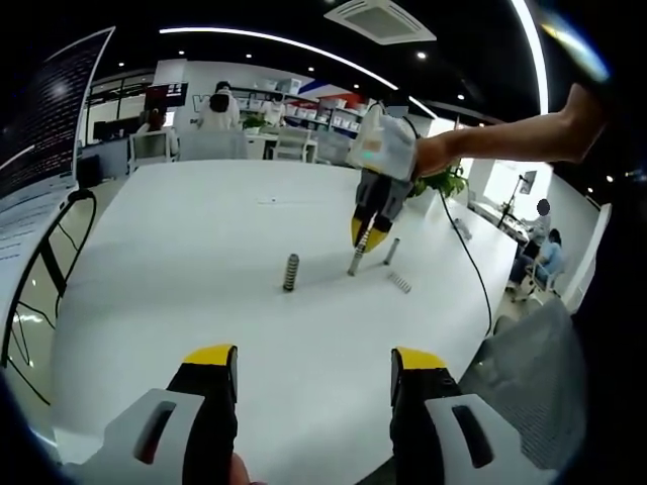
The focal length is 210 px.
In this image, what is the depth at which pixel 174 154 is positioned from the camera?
1.696 m

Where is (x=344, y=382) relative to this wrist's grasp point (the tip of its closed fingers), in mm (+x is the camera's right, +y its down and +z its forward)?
(24, 84, 85)

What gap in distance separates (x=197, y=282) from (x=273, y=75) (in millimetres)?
5911

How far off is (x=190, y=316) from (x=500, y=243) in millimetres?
1489

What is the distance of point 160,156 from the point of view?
1.552 metres

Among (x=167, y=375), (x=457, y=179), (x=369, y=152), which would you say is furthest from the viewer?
(x=457, y=179)

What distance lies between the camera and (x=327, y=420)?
159mm

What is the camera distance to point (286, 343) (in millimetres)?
230

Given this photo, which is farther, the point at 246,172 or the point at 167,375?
the point at 246,172

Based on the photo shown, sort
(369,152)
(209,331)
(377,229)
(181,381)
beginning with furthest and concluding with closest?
1. (377,229)
2. (369,152)
3. (209,331)
4. (181,381)

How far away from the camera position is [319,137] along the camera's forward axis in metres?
2.657

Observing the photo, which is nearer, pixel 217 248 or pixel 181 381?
pixel 181 381

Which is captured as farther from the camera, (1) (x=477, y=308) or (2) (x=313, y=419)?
(1) (x=477, y=308)

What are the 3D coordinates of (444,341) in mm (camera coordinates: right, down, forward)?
(199, 141, 273)

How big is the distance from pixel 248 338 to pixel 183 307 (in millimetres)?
97

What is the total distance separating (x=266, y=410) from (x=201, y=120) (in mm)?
2609

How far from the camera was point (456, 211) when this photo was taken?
123.5 centimetres

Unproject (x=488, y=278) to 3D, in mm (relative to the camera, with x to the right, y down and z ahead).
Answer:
(523, 81, 498)

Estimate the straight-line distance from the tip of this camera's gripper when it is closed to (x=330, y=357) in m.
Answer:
0.128

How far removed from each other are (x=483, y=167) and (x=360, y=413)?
6019 mm

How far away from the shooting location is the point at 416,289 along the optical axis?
0.375m

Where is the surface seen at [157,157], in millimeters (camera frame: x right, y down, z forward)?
(-1625, -956, 1538)

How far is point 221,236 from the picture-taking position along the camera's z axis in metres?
0.379

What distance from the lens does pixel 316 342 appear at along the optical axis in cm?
24.1

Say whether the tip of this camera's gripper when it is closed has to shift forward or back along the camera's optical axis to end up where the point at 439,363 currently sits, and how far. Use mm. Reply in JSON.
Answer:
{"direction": "back", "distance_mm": 34}

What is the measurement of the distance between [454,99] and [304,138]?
13.302 feet

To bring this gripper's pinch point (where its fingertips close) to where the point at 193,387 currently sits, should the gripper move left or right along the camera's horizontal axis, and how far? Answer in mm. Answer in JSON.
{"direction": "left", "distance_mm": 53}
